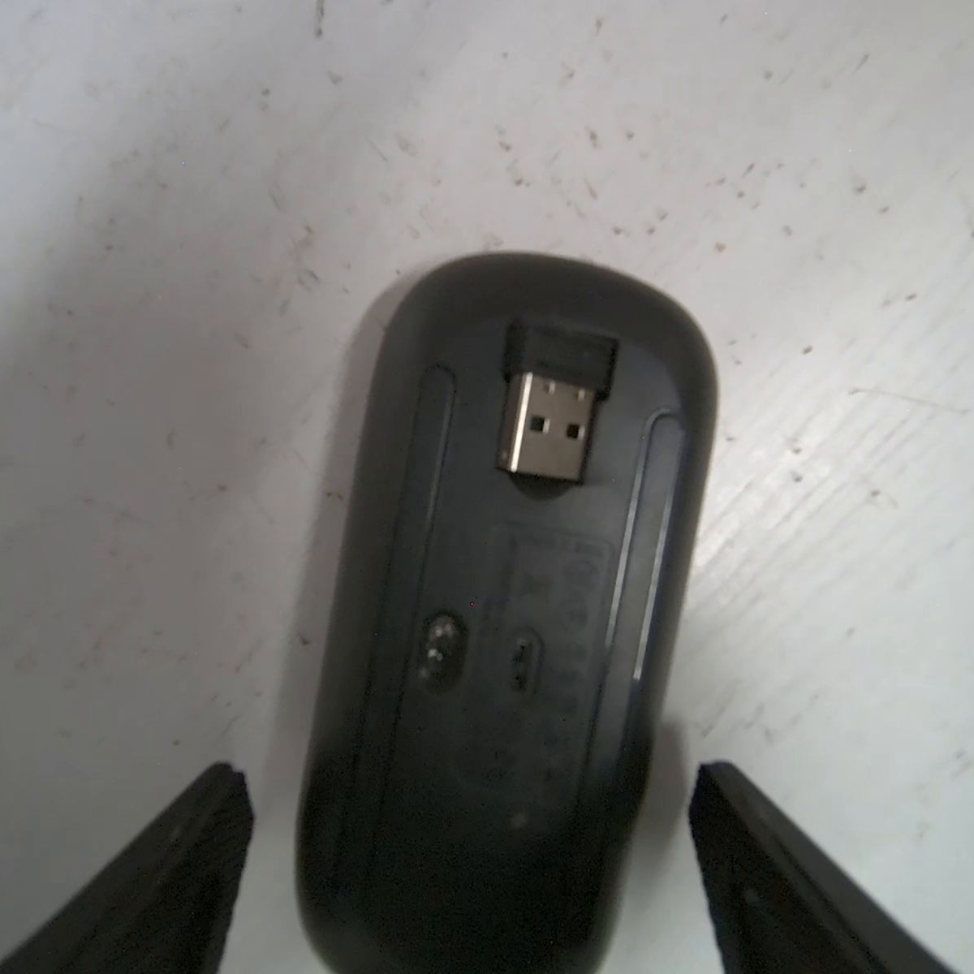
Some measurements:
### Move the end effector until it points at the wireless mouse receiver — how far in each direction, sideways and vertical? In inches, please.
right: 0 inches, up: 2 inches

